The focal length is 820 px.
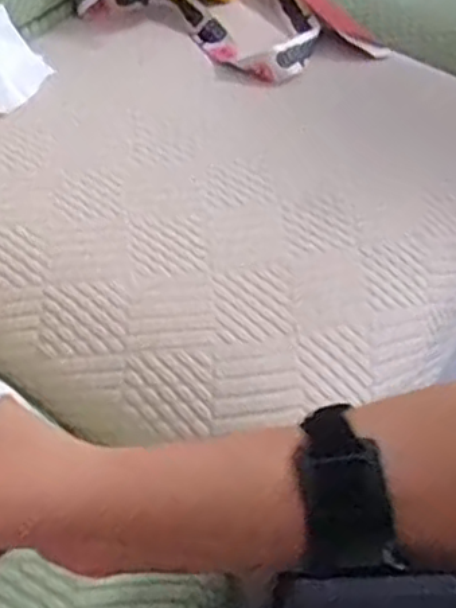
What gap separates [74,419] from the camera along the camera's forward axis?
1.944 feet

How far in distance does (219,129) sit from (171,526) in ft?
1.72

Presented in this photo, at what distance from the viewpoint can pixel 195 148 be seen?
0.76m

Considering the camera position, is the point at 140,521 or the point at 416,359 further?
the point at 416,359

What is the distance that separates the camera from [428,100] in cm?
97.8

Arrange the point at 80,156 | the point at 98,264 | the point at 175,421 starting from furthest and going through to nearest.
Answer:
the point at 80,156, the point at 98,264, the point at 175,421

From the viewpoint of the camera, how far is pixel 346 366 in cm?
61.3

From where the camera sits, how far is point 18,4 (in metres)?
0.80

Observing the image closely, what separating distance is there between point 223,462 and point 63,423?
275 mm

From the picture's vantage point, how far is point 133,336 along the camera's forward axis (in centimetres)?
59.7

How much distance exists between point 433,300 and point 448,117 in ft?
1.24

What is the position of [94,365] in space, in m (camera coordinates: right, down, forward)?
(-0.097, 0.044, 0.591)

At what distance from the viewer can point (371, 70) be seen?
95.0 centimetres

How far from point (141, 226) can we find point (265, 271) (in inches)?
4.30

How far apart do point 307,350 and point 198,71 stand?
382 millimetres

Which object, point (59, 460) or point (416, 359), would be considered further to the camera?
point (416, 359)

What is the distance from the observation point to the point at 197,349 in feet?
1.94

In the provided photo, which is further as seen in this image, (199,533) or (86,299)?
(86,299)

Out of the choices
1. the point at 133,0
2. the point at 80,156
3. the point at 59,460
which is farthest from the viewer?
the point at 133,0

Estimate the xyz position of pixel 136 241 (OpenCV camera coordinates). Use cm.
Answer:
(-7.4, -5.1, 65.9)

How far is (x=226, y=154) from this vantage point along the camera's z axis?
76.4 cm

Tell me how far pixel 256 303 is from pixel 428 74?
1.571ft

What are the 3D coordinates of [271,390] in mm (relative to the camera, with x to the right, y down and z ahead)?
(29, 60, 579)
